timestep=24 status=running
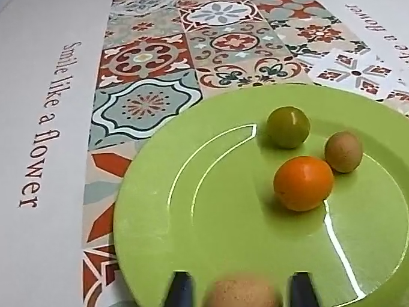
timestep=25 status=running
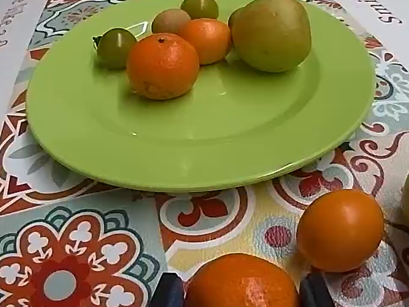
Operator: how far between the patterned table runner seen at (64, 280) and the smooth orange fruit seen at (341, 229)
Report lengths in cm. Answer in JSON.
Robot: {"value_cm": 11.7}
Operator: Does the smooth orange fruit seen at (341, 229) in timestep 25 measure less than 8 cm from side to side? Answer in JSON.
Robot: {"value": true}
